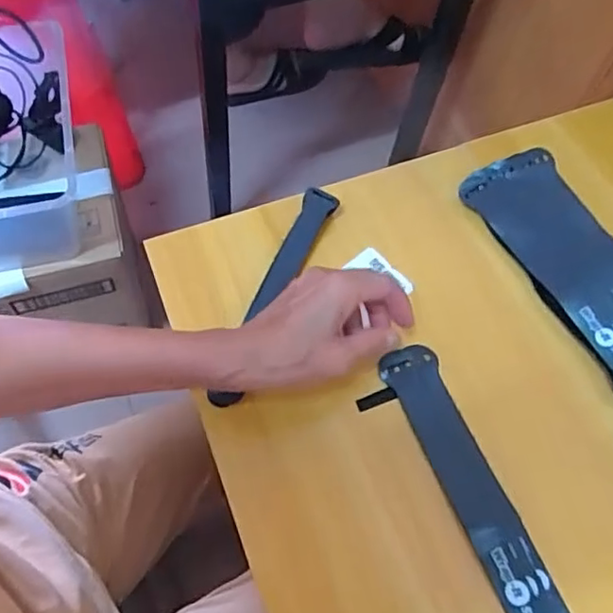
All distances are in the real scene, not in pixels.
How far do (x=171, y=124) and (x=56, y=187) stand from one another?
51.3 cm

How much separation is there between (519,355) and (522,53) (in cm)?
57.1

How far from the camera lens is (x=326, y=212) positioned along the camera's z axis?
488mm

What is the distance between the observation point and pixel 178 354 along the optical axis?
13.73 inches

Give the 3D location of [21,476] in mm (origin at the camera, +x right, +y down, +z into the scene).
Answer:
(-241, 141, 489)

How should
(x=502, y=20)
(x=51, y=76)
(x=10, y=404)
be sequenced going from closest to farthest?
(x=10, y=404)
(x=51, y=76)
(x=502, y=20)

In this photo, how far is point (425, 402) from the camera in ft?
1.439

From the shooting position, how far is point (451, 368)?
0.452 m

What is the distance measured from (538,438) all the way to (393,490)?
0.106 metres

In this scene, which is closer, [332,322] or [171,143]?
[332,322]

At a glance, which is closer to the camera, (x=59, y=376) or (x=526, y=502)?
(x=59, y=376)

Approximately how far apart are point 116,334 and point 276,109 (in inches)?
40.39

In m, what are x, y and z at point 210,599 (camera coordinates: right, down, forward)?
(-0.080, 0.230, 0.494)

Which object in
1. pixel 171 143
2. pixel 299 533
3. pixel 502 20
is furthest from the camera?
pixel 171 143

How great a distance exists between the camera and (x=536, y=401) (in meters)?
0.448

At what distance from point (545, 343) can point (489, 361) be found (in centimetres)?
4.4

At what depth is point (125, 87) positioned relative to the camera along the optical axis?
1164mm

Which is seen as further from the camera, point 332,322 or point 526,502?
point 526,502

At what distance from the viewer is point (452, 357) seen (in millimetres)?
459

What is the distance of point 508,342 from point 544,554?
0.141 meters

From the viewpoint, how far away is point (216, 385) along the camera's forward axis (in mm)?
355

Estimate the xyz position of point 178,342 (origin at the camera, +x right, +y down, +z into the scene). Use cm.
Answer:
(-7.9, 2.0, 35.4)

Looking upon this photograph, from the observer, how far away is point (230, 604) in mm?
478
